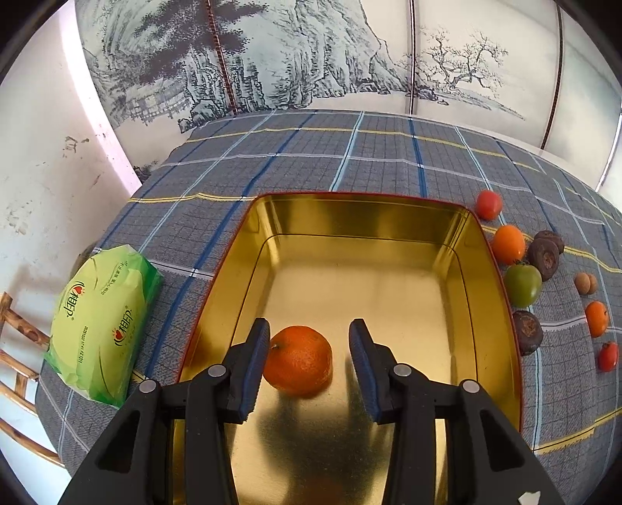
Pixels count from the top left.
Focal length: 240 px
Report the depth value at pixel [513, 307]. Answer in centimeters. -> 14.7 centimetres.
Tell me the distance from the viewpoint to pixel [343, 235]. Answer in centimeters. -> 20.9 centimetres.
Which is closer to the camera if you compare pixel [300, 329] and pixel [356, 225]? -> Pixel [300, 329].
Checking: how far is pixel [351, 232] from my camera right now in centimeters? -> 20.3 centimetres.
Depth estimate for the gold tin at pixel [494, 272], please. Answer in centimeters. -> 12.2 centimetres.
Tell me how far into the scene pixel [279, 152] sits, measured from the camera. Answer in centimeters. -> 33.5 centimetres.
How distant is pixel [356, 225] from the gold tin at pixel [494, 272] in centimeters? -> 11.6 centimetres.
